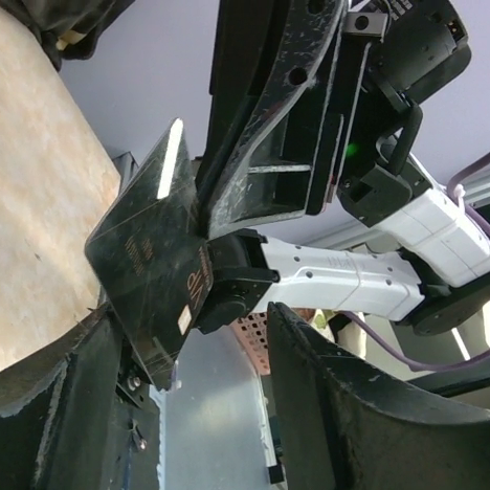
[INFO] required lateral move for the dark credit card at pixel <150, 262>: Left
